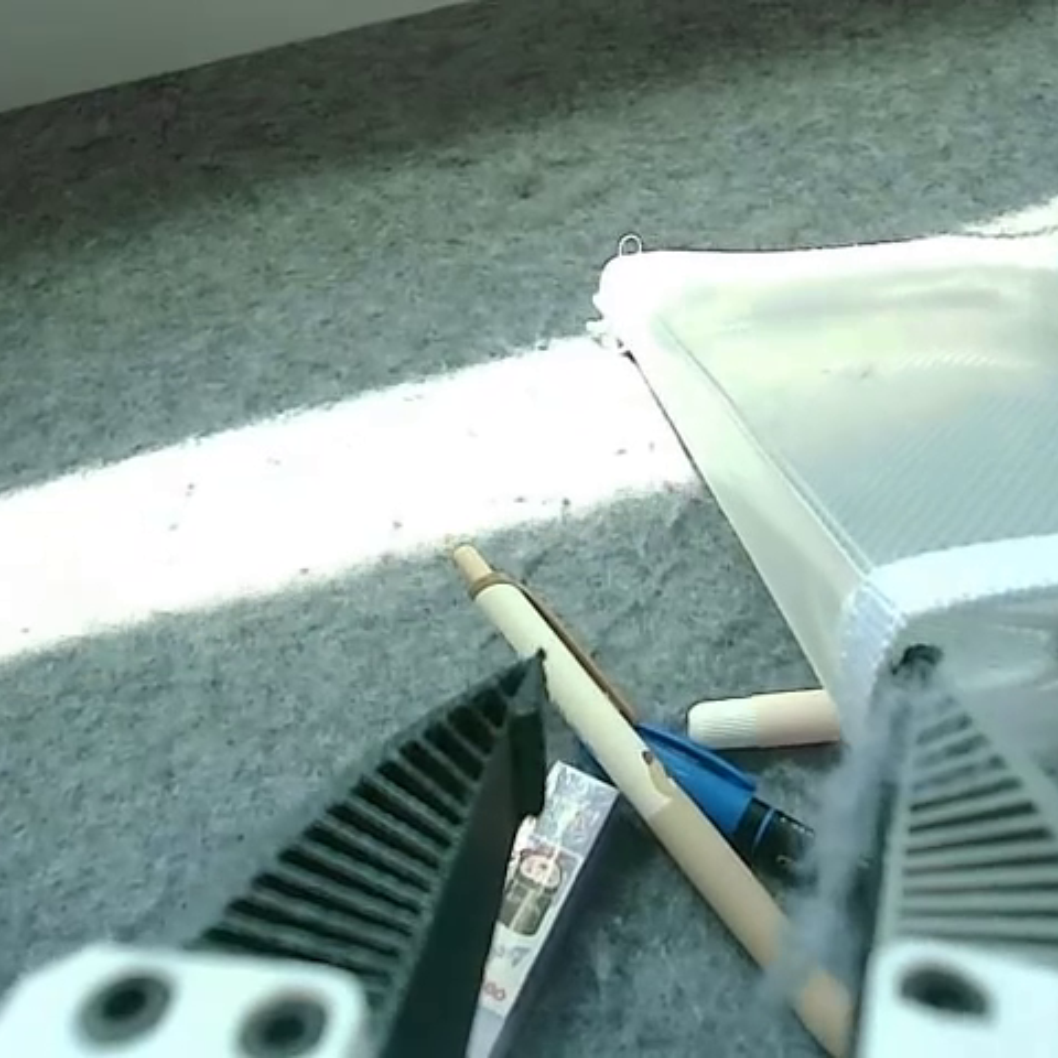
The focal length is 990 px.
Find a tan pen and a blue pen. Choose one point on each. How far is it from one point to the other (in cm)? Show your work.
Tan pen: pixel (715, 869), depth ≈ 20.7 cm
Blue pen: pixel (768, 838), depth ≈ 21.6 cm
Gap in the image plane ≈ 1.3 cm
Depth gap = 21.6 − 20.7 = 0.9 cm
Distance = √(gap in the image plane² + depth gap²) = √(1.3² + 0.9²) = 1.6 cm
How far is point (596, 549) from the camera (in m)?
0.272
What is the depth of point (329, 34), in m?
0.443
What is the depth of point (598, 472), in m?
0.288
